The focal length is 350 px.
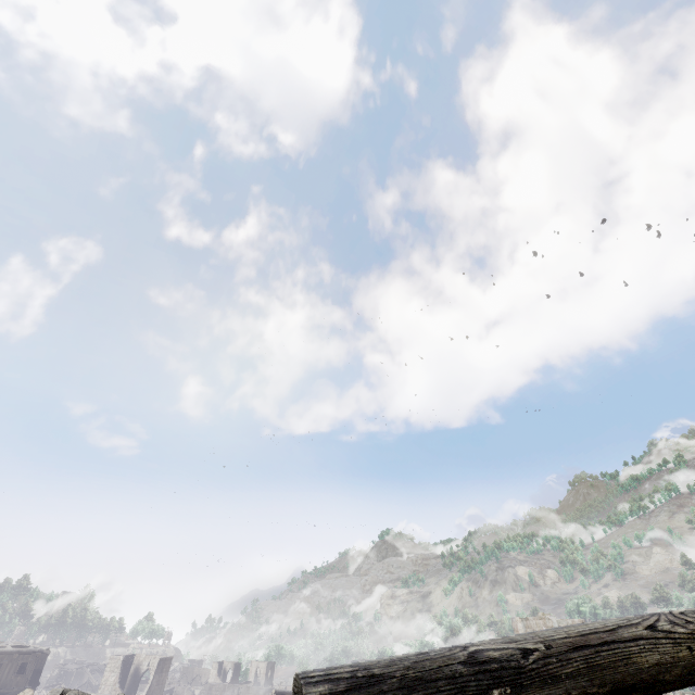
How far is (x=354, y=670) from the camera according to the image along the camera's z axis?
2100 mm

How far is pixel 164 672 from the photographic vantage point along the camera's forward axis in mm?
48500

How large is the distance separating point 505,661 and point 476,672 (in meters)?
0.25

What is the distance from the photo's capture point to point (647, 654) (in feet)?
8.45

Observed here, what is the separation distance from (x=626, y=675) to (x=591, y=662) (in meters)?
0.28

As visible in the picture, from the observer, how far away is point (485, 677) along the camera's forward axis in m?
2.19

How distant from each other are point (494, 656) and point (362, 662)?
0.90 m

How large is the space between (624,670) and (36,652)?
59139 millimetres

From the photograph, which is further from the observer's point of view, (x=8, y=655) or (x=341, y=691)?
(x=8, y=655)

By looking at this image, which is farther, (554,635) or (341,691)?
(554,635)

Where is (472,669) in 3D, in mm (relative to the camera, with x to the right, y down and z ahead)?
(799, 2050, 2213)

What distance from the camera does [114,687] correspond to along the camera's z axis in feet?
146

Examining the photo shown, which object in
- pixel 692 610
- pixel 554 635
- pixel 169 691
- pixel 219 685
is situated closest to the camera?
pixel 554 635

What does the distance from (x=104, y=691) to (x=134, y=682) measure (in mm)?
5625

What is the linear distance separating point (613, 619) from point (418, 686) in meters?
1.92

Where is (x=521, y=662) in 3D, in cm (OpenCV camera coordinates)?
(116, 210, 231)

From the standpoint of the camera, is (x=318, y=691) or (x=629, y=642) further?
(x=629, y=642)

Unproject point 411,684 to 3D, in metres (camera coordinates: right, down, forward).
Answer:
(0.38, 2.01, 2.07)

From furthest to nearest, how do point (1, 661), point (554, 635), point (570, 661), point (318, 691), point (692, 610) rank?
point (1, 661), point (692, 610), point (554, 635), point (570, 661), point (318, 691)

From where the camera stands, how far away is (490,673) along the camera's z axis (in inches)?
87.0

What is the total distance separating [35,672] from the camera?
39000 millimetres

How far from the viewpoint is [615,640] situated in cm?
260

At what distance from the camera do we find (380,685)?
2.03 metres
